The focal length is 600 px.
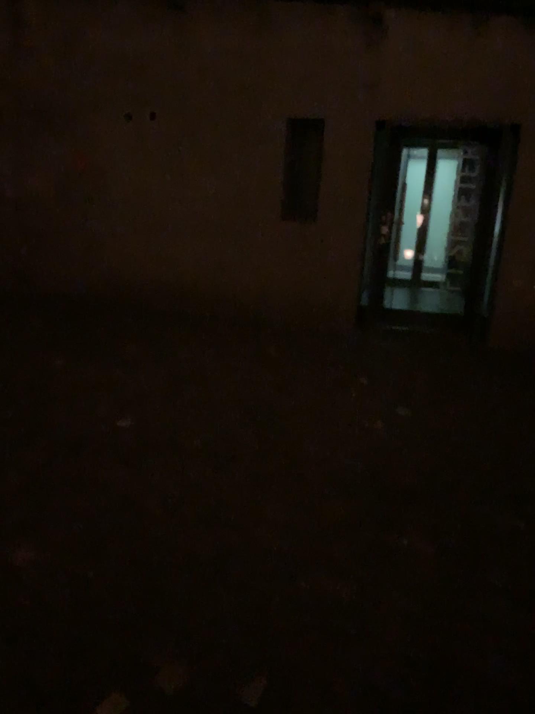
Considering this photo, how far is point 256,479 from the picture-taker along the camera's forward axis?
288cm

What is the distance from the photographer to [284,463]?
3059mm

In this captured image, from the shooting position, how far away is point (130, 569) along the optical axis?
221 cm

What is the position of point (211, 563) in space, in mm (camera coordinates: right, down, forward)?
(-206, 808, 2260)

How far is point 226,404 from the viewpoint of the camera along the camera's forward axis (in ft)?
12.3

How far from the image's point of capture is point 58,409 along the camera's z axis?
11.6 feet

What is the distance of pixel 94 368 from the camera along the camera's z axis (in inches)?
166

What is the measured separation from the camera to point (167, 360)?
4477 millimetres

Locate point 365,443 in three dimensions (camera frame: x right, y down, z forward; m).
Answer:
(0.55, 0.52, 3.32)

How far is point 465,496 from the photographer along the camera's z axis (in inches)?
110

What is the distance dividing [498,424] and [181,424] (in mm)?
1919

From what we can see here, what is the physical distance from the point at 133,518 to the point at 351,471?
1100 millimetres

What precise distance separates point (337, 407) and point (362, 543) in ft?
4.74

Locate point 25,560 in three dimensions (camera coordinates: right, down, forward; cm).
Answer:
(-90, 79, 223)

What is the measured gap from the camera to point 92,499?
2650mm
